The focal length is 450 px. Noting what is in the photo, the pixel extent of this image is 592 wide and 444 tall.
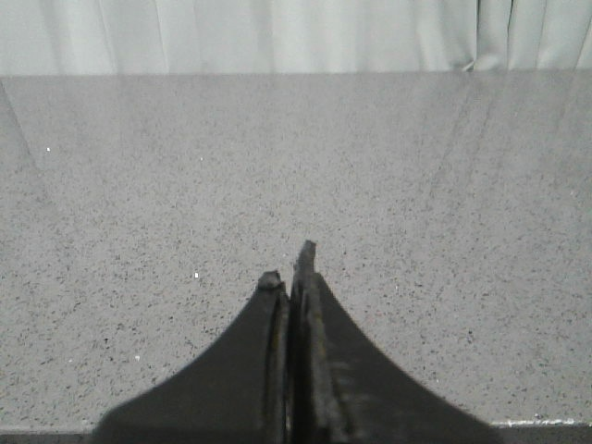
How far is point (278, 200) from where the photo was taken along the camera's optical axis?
1.465 ft

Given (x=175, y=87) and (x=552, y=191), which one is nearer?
(x=552, y=191)

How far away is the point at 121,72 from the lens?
2.595 ft

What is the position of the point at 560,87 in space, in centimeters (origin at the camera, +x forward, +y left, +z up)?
(70.4, -40.5, 17.5)

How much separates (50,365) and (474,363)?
265 millimetres

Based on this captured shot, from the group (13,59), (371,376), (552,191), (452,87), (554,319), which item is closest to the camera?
(371,376)

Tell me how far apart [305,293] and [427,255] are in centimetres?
28.6

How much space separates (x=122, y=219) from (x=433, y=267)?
10.95 inches

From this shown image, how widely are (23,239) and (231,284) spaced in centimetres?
19.8

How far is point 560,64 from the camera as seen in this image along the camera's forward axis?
787 mm

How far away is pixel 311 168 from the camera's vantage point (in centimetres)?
50.0

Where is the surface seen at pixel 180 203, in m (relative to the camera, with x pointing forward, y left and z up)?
(0.443, 0.113, -0.002)

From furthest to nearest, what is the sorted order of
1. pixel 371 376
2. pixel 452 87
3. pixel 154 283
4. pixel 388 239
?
pixel 452 87 > pixel 388 239 > pixel 154 283 > pixel 371 376

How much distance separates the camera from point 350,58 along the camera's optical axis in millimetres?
780

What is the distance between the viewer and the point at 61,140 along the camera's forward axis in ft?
1.870

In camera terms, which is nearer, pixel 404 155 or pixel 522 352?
pixel 522 352

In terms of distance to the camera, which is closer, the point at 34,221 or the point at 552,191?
the point at 34,221

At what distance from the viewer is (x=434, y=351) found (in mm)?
291

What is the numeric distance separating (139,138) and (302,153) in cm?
21.0

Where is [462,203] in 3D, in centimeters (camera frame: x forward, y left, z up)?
(43.5, -15.9, -0.2)

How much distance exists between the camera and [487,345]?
29.5 centimetres

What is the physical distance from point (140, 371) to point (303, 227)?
0.596 ft

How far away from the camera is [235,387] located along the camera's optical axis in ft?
0.217
